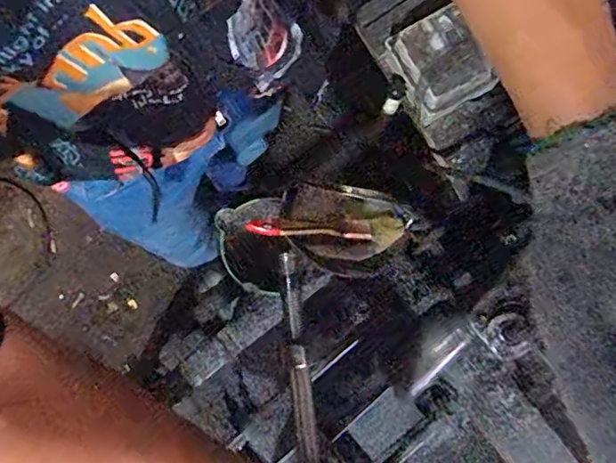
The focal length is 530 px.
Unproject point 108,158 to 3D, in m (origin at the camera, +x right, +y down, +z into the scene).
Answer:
(-0.186, -0.067, 0.491)

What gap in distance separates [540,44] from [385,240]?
1.267 feet

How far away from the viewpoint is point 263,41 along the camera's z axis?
46.1 centimetres

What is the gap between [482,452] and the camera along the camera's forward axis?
2.056 feet

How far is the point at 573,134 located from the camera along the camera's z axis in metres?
0.229

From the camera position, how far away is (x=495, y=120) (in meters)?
0.709

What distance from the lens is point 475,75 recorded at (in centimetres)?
67.6

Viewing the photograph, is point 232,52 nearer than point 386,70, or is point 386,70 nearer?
point 232,52

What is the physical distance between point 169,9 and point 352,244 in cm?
39.7

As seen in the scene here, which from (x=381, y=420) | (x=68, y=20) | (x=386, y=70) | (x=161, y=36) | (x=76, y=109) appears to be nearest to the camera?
(x=68, y=20)

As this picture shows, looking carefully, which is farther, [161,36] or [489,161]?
[489,161]

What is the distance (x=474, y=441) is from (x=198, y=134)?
0.471m

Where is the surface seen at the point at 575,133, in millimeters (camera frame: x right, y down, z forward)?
(116, -43, 229)

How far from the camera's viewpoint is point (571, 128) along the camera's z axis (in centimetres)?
23.1

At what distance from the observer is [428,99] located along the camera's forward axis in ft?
2.269

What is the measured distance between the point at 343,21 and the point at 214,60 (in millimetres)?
439

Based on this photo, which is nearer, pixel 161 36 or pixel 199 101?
pixel 161 36

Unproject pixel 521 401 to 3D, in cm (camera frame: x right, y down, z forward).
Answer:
(24.6, 19.6, 61.0)

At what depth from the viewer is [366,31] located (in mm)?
782

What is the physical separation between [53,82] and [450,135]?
578mm

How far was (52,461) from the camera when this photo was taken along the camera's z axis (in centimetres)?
23.4

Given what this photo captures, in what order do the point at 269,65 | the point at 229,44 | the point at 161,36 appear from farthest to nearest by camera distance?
the point at 269,65
the point at 229,44
the point at 161,36

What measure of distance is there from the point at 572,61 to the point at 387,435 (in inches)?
19.95
